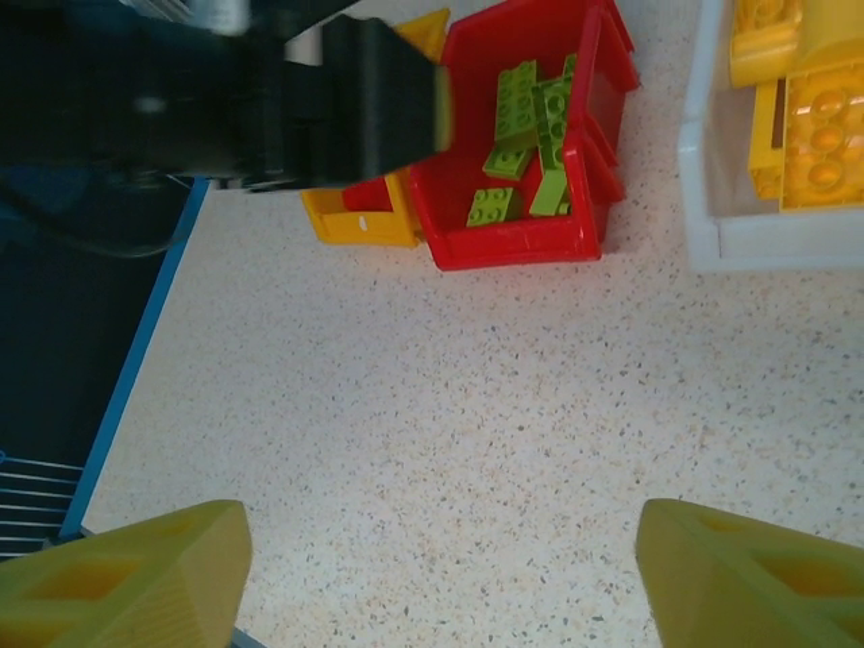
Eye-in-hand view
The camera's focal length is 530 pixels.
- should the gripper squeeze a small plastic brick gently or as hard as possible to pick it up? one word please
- gently
- Give the along-axis distance from the fingertip plane to the white bin at x=705, y=176. No need to be exact.
- 19 centimeters
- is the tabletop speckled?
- yes, the tabletop is pale with little specks all over it.
- Operator check: the white bin at x=705, y=176 left or right of TCP?
- Right
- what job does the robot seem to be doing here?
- it looks like it's sorting toy bricks into bins by colour.
